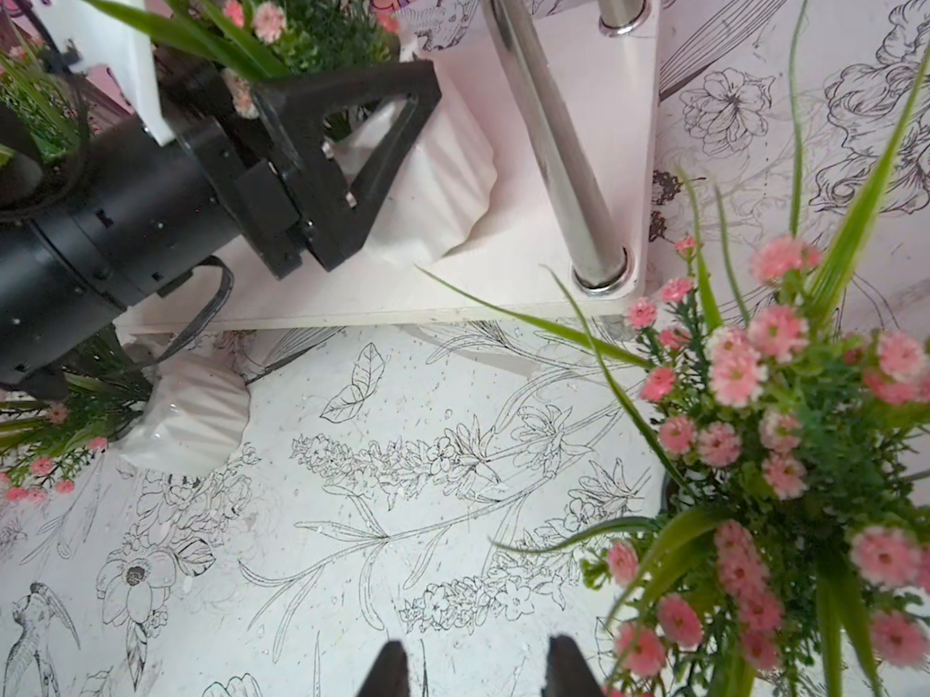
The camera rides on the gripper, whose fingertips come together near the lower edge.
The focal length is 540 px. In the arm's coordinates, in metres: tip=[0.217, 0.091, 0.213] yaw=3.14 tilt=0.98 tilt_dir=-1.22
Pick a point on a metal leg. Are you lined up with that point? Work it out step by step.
Metal leg: pixel (601, 261)
Spot straight below the gripper: (668, 646)
Error right in the picture: about 0.005 m (as if seen from straight overhead; perspective puts the point's pixel left of the landing spot)
Error up in the picture: about 0.154 m
Picture right, in the arm's axes = (cos(yaw), sin(yaw)) = (cos(3.14), sin(3.14)) = (-1.000, 0.002)
Picture up, in the arm's axes = (-sin(yaw), cos(yaw)) = (-0.002, -1.000)
Move = error right * picture right + error up * picture up = 0.005 * (-1.000, 0.002) + 0.154 * (-0.002, -1.000) = (-0.005, -0.154) m
Target = tip + move = (0.217, 0.091) + (-0.005, -0.154) = (0.212, -0.063) m
Distance to move = sqrt((-0.005)^2 + (-0.154)^2) = 0.154 m
Lined up (within 0.02 m)? 0.154 >= 0.02, so no
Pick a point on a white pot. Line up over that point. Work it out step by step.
White pot: pixel (188, 433)
Spot straight below the gripper: (668, 646)
Error right in the picture: about -0.322 m
Error up in the picture: about 0.131 m
Picture right, in the arm's axes = (cos(yaw), sin(yaw)) = (cos(3.14), sin(3.14)) = (-1.000, 0.002)
Picture up, in the arm's axes = (-sin(yaw), cos(yaw)) = (-0.002, -1.000)
Move = error right * picture right + error up * picture up = -0.322 * (-1.000, 0.002) + 0.131 * (-0.002, -1.000) = (0.322, -0.132) m
Target = tip + move = (0.217, 0.091) + (0.322, -0.132) = (0.539, -0.041) m
Distance to move = sqrt(0.322^2 + (-0.132)^2) = 0.348 m
Lined up to begin with (within 0.02 m)? 0.348 >= 0.02, so no
